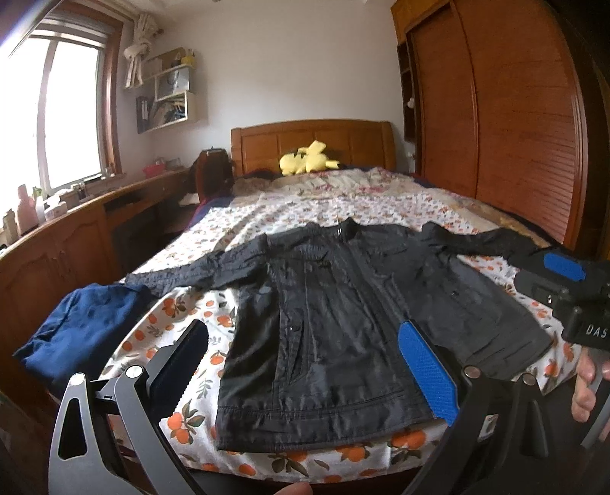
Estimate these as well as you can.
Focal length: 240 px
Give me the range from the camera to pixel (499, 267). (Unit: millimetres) 481 millimetres from the camera.
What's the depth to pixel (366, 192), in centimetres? Maybe 134.5 centimetres.
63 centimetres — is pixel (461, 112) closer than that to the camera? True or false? false
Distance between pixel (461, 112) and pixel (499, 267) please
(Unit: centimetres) My estimate is 112.3 centimetres.
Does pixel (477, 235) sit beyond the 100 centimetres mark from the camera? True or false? false
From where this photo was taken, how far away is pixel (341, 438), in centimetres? I'd say 19.5 centimetres.
